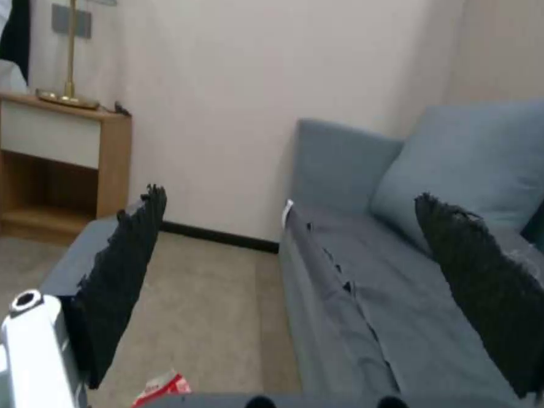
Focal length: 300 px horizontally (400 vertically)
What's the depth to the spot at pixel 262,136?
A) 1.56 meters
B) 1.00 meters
A)
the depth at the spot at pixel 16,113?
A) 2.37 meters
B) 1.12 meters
B)
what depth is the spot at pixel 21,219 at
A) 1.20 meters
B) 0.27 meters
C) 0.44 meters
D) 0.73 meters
A)
